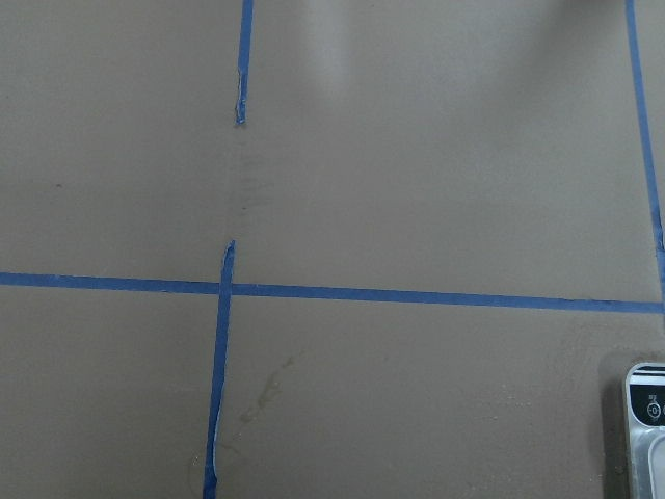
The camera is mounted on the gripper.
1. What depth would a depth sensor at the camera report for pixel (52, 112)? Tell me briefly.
Roughly 41.6 centimeters from the viewpoint.
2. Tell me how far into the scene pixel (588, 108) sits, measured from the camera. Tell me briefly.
47.9 centimeters.
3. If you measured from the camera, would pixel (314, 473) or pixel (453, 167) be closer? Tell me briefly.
Should be pixel (314, 473).
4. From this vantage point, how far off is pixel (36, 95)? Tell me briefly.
Around 41.8 centimeters.
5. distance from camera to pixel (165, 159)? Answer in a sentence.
The camera is 41.9 centimeters from pixel (165, 159).
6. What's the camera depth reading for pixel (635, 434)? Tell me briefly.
Depth: 39.6 centimeters.
